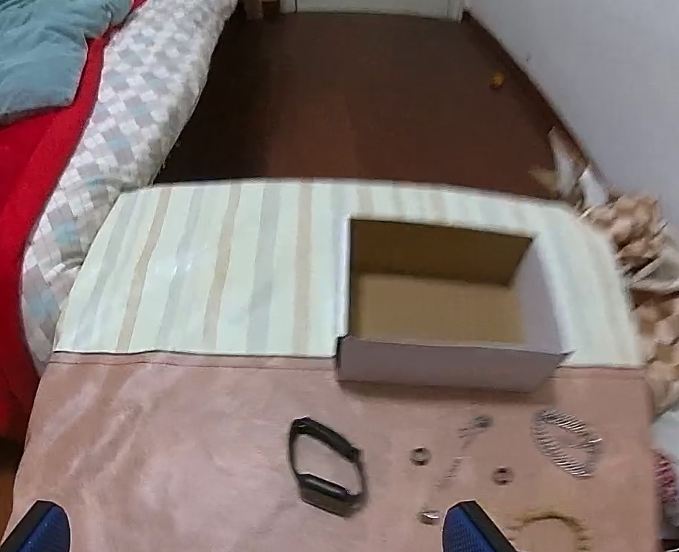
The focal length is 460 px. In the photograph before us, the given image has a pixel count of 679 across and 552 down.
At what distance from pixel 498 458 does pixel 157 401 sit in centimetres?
28.1

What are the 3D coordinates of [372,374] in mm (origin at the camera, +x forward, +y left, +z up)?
(350, -26, -76)

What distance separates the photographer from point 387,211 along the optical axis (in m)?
0.48

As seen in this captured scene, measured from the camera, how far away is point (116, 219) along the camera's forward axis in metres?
0.47

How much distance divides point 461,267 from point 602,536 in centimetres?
27.0

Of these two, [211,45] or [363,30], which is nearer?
[211,45]

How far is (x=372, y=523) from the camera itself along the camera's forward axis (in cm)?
29.0

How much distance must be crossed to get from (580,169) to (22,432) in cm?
118.4

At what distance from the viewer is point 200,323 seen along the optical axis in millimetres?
387

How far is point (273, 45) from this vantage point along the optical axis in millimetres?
1774

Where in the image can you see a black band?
[325,470]

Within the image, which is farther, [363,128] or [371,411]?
[363,128]

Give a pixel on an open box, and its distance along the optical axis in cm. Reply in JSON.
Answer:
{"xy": [444, 321], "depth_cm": 40.0}

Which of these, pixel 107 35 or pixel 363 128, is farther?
pixel 363 128

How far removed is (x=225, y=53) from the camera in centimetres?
172.6

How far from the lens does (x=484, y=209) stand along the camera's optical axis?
49.7 cm

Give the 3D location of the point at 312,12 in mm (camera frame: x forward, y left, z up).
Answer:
(2074, 68, 1371)

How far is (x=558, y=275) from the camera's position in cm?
44.6

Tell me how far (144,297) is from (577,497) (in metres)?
0.43
